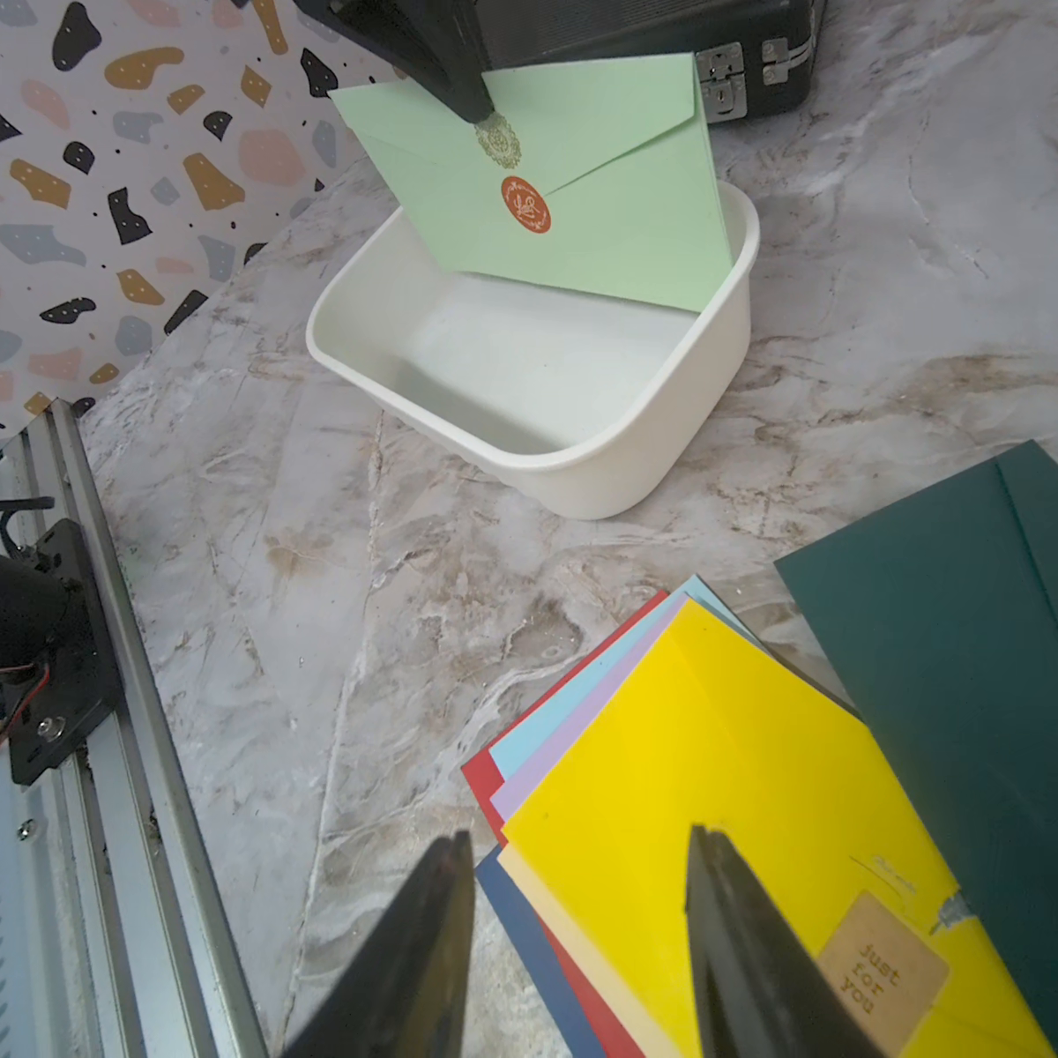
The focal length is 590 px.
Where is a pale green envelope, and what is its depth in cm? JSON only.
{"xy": [599, 210], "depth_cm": 26.5}
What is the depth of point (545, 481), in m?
0.25
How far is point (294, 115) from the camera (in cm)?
61.3
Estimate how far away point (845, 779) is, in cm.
19.5
